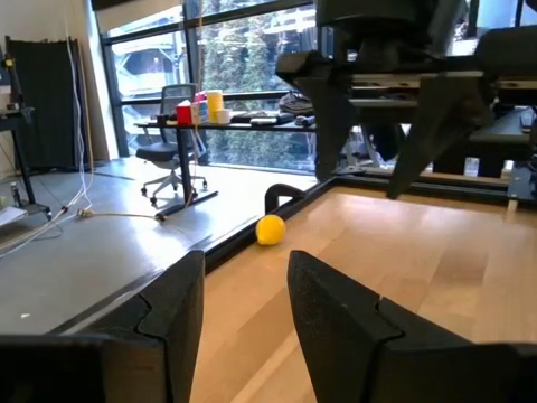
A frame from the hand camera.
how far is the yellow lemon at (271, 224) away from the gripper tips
It's 42.0 centimetres.
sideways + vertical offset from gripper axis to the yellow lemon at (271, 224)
It's 6.8 centimetres to the right and 14.9 centimetres down.
